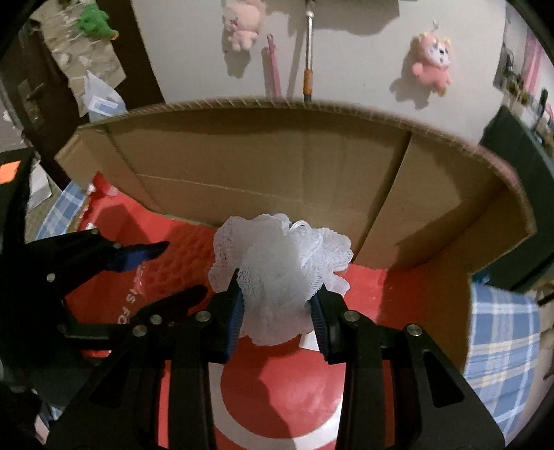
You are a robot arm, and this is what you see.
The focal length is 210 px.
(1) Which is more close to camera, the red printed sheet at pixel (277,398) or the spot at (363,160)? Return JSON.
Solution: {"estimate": "spot at (363,160)"}
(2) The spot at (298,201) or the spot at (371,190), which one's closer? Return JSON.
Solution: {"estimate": "spot at (371,190)"}
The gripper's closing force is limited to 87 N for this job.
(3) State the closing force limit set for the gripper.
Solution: 87 N
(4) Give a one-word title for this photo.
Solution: Grasping
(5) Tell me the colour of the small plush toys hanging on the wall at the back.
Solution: The small plush toys on the wall are pink.
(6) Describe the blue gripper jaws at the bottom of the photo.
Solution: The gripper jaws are black, not blue.
